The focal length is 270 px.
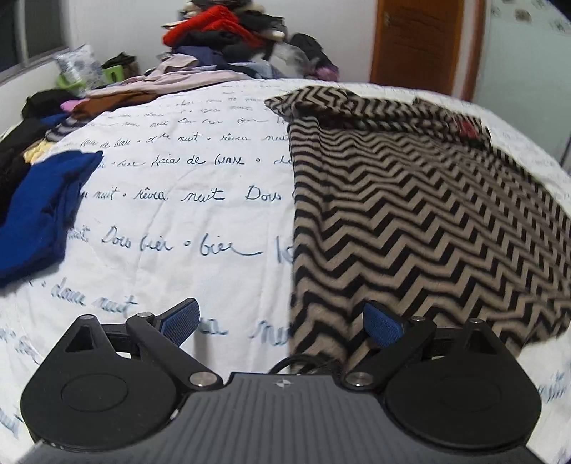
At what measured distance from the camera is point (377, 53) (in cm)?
183.4

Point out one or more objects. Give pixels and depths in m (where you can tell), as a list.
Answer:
- red label (468, 129): 0.364 m
- blue garment (39, 214)
- pants (410, 221): 0.214 m
- white bedspread (178, 200): 0.243 m

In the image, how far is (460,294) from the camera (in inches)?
6.21

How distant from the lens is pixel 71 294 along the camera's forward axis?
0.534 ft

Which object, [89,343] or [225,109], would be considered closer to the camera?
[89,343]

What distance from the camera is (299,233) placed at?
0.196m

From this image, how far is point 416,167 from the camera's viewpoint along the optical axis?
279 mm

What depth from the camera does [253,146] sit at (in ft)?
1.048

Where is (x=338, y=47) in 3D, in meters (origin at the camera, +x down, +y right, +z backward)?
(-1.701, 0.507, -1.879)

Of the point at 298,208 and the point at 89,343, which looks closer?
the point at 89,343

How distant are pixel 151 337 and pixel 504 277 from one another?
0.815ft

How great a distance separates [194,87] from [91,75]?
1781mm

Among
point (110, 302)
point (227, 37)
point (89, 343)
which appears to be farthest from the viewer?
point (227, 37)

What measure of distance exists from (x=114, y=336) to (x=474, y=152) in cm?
48.9

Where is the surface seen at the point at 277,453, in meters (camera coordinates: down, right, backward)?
(0.041, -0.001, -0.039)

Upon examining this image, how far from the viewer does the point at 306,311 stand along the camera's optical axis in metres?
0.152

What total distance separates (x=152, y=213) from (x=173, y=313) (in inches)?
6.11

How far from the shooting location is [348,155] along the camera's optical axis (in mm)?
294
